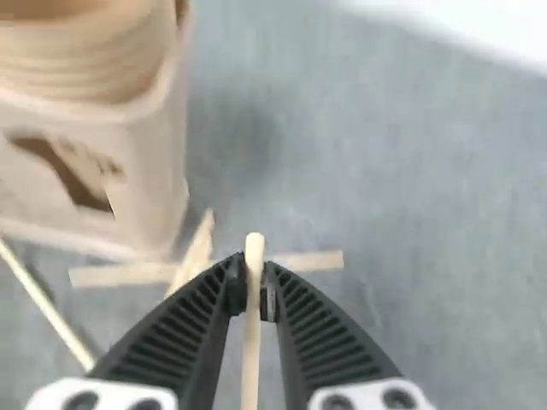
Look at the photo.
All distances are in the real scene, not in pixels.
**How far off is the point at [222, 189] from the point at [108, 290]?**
Just about 4.2 inches.

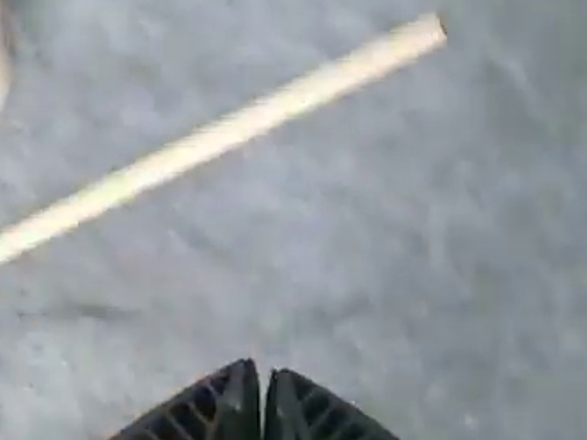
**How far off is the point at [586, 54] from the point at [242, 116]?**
Just about 4.5 inches.

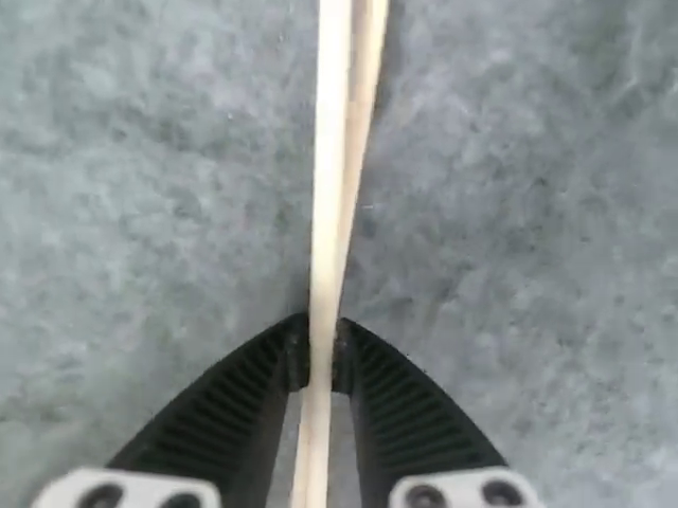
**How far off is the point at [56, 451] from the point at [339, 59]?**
Just about 5.0 inches.

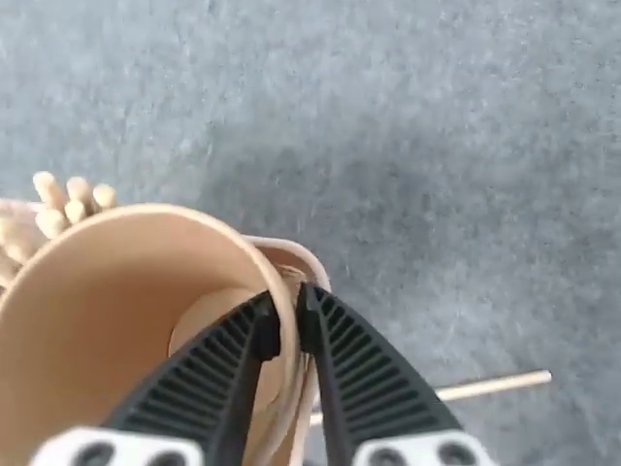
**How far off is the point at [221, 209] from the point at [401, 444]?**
Just about 8.2 inches.

